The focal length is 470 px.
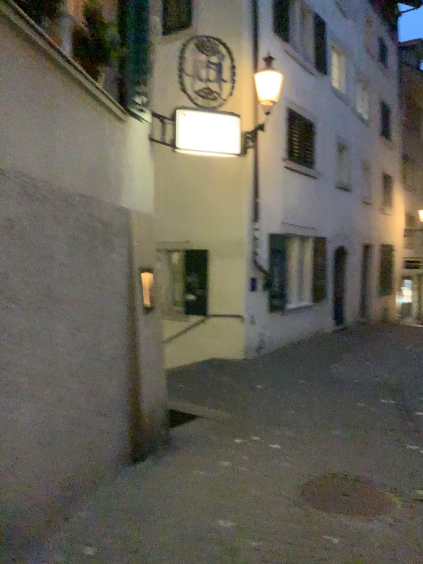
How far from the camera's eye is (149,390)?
4.29 meters

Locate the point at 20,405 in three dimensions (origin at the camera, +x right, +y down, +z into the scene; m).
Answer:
(-0.93, 0.63, 2.30)

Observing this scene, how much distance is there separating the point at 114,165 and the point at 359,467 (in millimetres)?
3355

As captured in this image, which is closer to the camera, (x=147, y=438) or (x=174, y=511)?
(x=174, y=511)

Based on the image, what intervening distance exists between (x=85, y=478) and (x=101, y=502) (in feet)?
0.61

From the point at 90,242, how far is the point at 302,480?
250 cm

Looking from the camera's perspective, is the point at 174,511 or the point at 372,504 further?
the point at 372,504

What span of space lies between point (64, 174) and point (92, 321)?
41.0 inches

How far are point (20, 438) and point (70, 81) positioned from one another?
202cm

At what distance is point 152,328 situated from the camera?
440 cm

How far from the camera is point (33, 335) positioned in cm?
242

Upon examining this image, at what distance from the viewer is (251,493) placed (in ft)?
11.3

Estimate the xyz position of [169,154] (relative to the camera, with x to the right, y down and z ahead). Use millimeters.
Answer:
(-419, -1244, 4820)

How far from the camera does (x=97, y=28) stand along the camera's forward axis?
3.18m

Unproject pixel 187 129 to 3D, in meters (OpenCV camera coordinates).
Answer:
(-0.24, -1.50, 4.84)

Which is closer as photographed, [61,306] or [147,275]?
[61,306]

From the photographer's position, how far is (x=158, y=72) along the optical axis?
4.25 meters

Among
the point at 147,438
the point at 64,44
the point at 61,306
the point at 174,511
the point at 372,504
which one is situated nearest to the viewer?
the point at 64,44

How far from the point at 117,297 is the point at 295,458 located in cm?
228

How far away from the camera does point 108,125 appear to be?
3.48 metres

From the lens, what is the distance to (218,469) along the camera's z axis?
156 inches

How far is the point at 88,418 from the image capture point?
316 centimetres

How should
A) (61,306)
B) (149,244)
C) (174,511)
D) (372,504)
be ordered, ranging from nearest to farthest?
(61,306) < (174,511) < (372,504) < (149,244)
